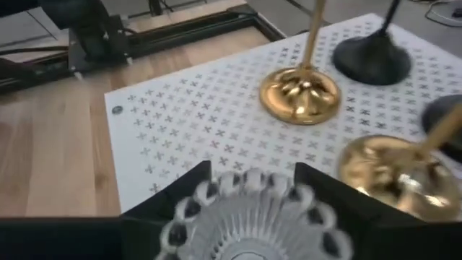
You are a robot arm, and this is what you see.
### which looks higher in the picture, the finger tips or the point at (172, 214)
the finger tips

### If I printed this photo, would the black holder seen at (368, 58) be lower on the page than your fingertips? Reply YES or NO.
NO

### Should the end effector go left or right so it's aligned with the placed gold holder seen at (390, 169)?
right

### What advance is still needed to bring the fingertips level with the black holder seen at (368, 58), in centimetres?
11.9 centimetres

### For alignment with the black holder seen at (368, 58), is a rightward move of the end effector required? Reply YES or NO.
YES

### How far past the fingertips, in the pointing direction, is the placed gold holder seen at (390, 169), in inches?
0.9 inches

